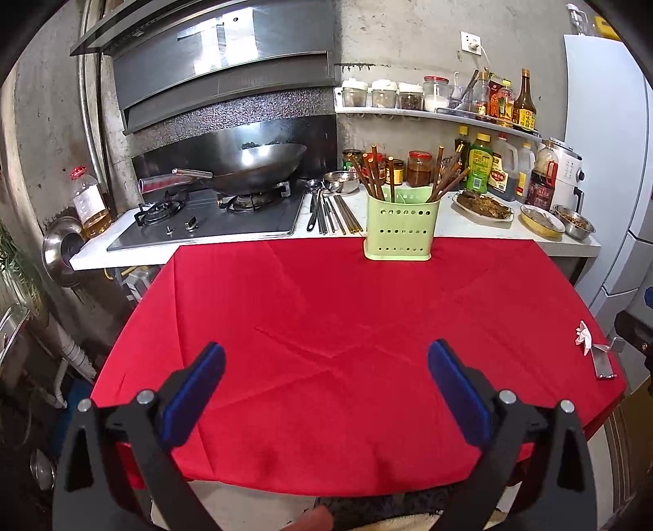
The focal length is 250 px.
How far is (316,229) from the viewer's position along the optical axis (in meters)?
0.62

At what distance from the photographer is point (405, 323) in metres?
0.38

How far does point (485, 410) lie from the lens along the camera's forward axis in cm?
6.1

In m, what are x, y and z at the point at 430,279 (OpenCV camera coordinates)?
(0.199, 0.008, 0.449)

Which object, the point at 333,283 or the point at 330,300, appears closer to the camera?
the point at 330,300

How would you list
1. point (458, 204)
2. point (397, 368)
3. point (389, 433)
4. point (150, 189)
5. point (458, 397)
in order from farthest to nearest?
point (458, 204), point (150, 189), point (397, 368), point (389, 433), point (458, 397)

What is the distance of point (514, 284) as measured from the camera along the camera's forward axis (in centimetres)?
41.9

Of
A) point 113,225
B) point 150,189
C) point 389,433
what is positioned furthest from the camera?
point 113,225

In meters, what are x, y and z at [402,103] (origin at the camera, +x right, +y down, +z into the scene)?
(0.246, -0.552, 0.646)

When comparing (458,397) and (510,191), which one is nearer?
(458,397)

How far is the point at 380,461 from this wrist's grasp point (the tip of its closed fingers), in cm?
20.4

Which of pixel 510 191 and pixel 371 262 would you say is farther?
pixel 510 191

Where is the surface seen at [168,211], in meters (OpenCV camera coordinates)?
(-0.571, -0.232, 0.767)

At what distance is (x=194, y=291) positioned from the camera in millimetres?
458

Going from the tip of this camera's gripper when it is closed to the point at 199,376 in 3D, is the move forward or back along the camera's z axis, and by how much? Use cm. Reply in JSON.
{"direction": "back", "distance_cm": 4.6}

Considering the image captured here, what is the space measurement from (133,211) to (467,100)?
1.51 m

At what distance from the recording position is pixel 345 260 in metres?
0.51

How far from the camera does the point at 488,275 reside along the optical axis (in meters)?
0.45

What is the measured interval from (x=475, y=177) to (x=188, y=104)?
3.735 feet

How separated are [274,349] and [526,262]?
1.943 ft

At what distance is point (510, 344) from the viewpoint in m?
0.32

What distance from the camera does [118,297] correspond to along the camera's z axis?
2.740 ft

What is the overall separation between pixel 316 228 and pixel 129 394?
0.55 meters

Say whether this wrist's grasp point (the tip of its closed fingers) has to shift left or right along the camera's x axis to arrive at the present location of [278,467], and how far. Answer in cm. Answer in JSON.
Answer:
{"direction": "left", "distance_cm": 5.2}

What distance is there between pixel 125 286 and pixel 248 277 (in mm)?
811

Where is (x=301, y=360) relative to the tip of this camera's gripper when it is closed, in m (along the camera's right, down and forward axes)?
(-0.033, 0.083, 0.205)

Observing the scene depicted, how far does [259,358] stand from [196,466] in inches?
7.15
